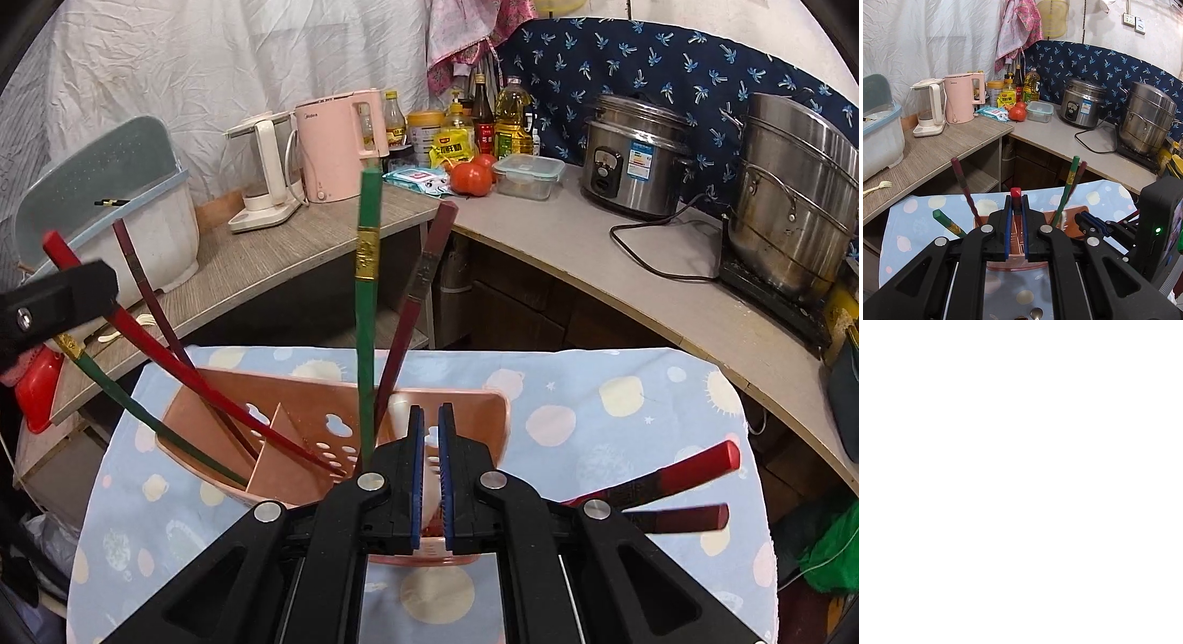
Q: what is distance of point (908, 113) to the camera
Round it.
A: approx. 55 cm
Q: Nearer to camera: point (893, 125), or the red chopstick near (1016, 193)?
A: the red chopstick near (1016, 193)
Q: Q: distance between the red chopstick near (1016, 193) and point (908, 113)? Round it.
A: approx. 74 cm
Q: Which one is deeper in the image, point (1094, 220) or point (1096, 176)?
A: point (1096, 176)
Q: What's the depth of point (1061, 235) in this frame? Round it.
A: approx. 7 cm
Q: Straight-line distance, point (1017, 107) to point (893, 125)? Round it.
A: approx. 63 cm
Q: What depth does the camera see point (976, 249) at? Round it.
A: approx. 6 cm
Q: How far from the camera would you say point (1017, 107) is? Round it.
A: approx. 80 cm
